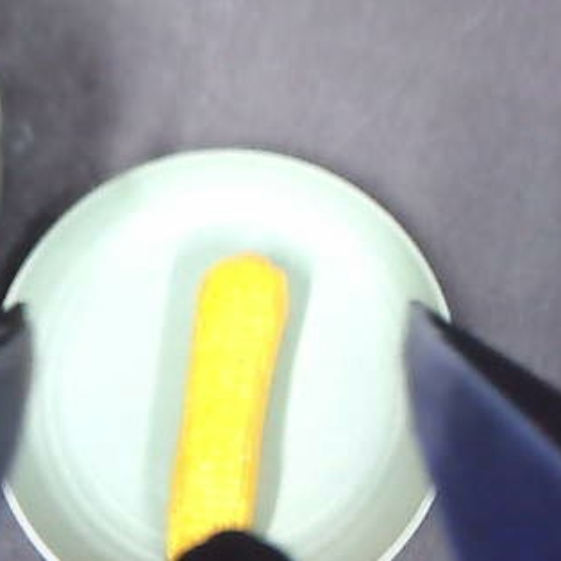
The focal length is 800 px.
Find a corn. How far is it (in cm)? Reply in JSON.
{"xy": [243, 299], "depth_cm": 33.6}
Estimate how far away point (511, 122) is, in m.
0.408
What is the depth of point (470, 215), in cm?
38.7
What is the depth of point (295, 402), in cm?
35.2
